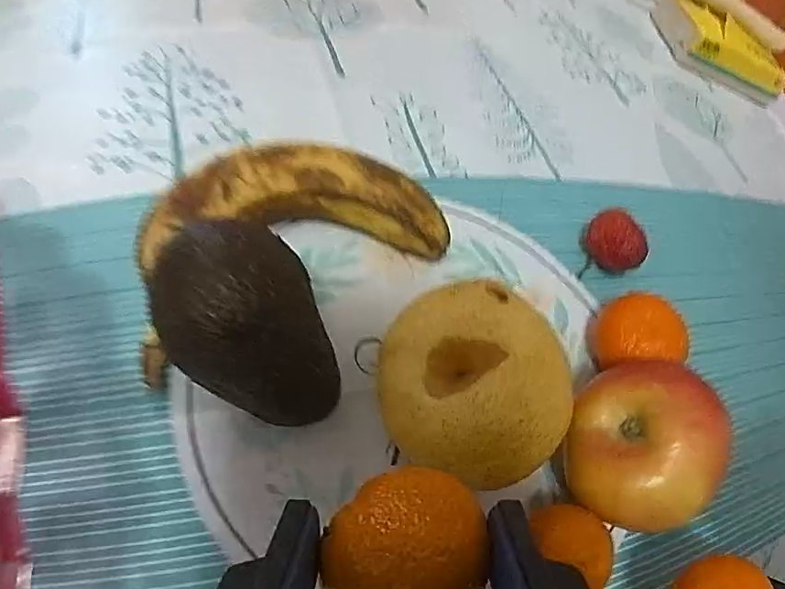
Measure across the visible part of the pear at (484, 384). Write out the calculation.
True size ≈ 6.9 cm
Endpoints: (382, 340), (570, 422)
Size in pixels = √((570 - 382)² + (422 - 340)²) = 205 px
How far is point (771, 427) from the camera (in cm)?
27.0
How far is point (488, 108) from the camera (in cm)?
32.2
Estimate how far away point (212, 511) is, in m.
0.19
